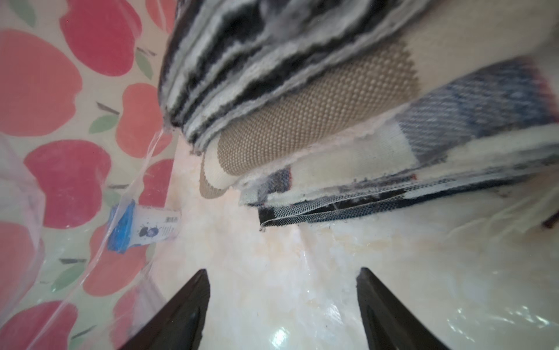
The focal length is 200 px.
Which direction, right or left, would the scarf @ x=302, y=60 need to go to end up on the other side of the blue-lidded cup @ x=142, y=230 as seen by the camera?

Left.

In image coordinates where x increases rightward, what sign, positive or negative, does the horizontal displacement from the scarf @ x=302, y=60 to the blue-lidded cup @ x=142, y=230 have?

Negative.

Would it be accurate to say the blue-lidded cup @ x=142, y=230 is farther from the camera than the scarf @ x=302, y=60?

Yes.

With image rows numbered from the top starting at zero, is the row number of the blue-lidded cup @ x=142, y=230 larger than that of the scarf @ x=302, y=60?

Yes.

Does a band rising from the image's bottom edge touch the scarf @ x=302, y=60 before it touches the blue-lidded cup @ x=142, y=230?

No.

